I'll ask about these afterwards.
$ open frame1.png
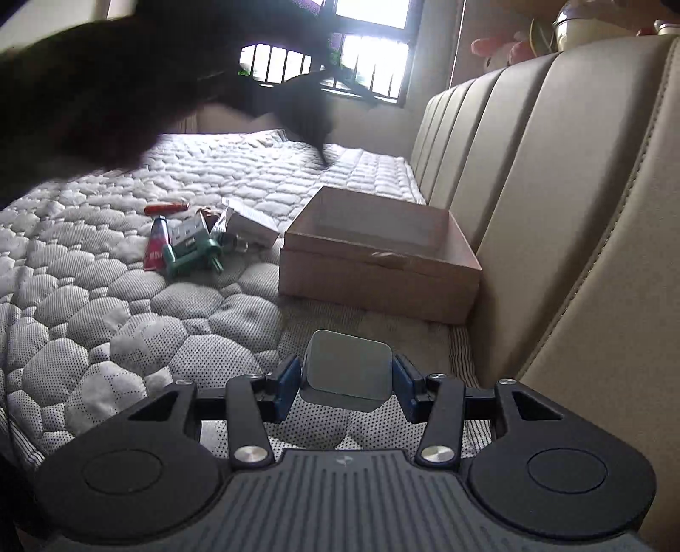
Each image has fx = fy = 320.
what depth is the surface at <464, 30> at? 96.5 cm
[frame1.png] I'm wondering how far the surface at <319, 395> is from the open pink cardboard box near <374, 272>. 19.8 cm
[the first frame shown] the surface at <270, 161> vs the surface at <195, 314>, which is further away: the surface at <270, 161>
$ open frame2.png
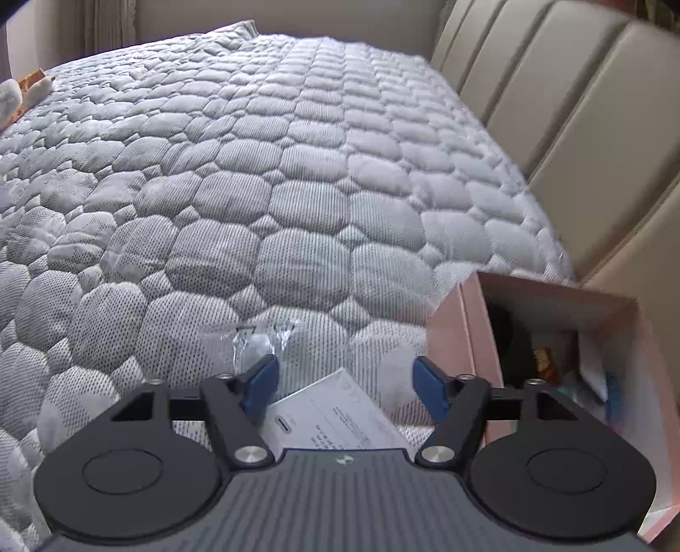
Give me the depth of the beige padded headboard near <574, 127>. 29.4 cm
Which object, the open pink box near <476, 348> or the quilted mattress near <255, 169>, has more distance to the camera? the quilted mattress
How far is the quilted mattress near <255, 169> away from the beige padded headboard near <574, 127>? 40.0 cm
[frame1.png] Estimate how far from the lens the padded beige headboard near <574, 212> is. 17.5 cm
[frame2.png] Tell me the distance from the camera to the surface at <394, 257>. 25.5 cm
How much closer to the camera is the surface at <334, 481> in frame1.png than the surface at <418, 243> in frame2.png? 22.6 cm
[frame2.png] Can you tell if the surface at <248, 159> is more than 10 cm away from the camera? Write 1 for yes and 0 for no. 1
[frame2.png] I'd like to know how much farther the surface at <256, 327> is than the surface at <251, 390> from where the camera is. 9.3 cm
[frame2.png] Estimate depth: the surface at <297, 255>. 23.8 cm
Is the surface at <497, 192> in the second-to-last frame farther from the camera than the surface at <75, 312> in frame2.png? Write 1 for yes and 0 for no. 1
